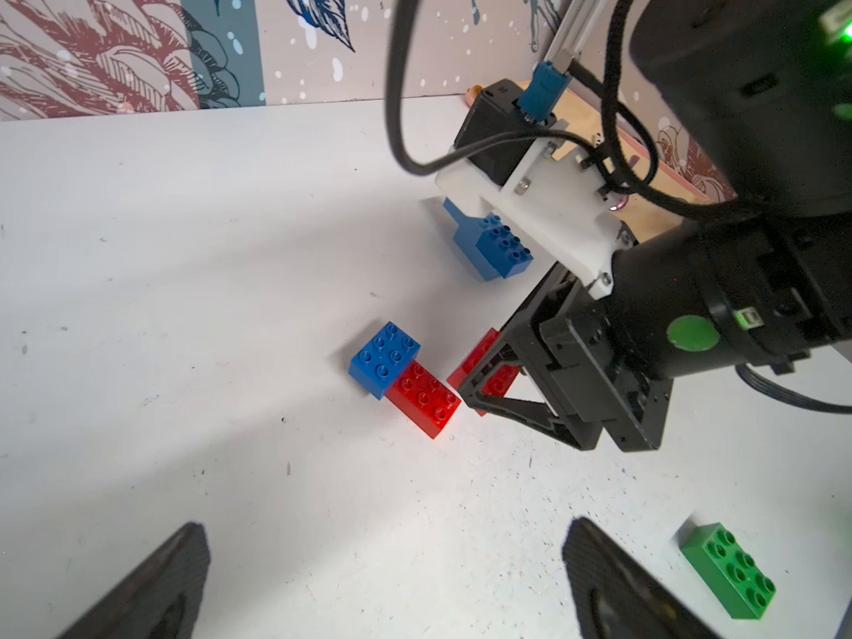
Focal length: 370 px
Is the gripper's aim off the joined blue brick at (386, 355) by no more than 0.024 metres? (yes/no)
No
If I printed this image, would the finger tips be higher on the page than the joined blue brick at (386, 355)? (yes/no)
No.
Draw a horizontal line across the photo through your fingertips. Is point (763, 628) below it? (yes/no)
Yes.
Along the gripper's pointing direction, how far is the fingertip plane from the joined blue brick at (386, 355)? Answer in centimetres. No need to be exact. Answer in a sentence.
Projected onto the approach axis, the distance from the fingertips to the joined blue brick at (386, 355) comes to 18 centimetres.
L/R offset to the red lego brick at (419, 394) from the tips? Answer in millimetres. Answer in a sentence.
The TCP must translate sideways to align with the red lego brick at (419, 394), by 28 millimetres right.
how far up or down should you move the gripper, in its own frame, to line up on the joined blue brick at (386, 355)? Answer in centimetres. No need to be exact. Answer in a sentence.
For the arm to point straight at the joined blue brick at (386, 355), its up/down shift in the gripper frame is 6 centimetres down.
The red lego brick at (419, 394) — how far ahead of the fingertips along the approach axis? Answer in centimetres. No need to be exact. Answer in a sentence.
Projected onto the approach axis, the distance from the fingertips to the red lego brick at (419, 394) comes to 17 centimetres.
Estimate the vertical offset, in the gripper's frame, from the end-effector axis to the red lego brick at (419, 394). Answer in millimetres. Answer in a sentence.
The TCP, moving up or down in the gripper's frame to center on the red lego brick at (419, 394), needs to go 84 millimetres down.
